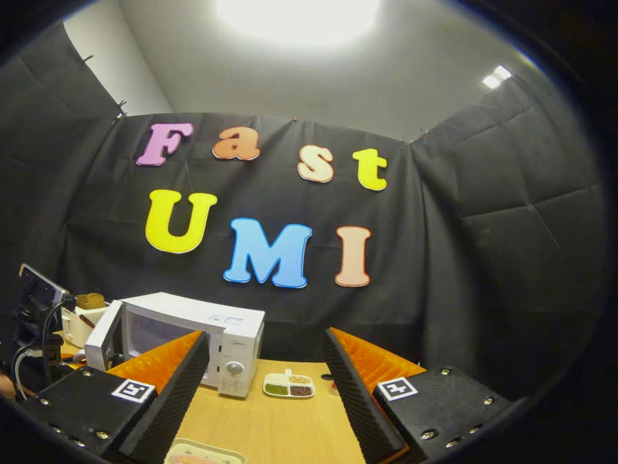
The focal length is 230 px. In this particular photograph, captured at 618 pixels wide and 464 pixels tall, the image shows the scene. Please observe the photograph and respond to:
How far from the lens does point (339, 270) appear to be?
37.89 inches

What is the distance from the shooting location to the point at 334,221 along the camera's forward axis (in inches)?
40.23

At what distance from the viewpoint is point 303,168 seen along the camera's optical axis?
106.5cm

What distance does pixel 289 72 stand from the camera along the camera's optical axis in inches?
71.83

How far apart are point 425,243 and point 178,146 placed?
1.346m

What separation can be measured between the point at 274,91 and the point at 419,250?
2.327 m

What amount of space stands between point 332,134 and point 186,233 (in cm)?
96.4

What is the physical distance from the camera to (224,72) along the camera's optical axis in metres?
1.756

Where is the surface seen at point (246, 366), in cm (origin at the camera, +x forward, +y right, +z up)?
(44.0, -13.3, -36.7)

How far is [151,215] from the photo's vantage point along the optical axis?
0.842 metres

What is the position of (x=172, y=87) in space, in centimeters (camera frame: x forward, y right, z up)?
(183.0, -149.9, 203.1)

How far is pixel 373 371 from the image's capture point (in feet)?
0.303

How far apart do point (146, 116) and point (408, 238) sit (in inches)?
67.13

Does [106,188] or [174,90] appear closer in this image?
[106,188]

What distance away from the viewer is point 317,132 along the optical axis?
1.161m

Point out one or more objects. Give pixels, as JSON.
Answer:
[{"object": "table", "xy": [278, 426]}]

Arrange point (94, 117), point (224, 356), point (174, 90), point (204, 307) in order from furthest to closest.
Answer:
point (174, 90), point (94, 117), point (204, 307), point (224, 356)

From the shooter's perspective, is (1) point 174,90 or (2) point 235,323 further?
(1) point 174,90
